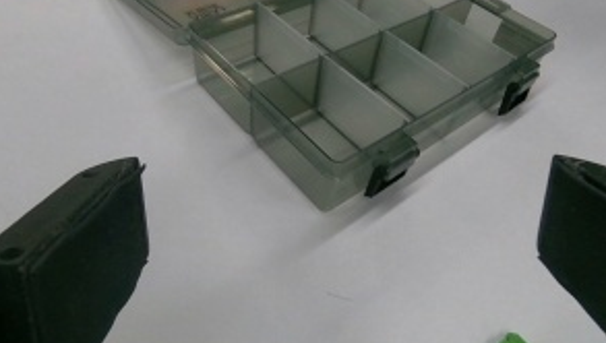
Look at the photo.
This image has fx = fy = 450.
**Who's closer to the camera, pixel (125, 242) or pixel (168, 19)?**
Pixel (125, 242).

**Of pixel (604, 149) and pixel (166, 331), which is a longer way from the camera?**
Pixel (604, 149).

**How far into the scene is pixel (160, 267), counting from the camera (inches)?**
About 7.9 inches.

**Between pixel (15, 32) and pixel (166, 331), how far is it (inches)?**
About 9.5 inches.

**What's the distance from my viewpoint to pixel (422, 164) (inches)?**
About 10.1 inches.

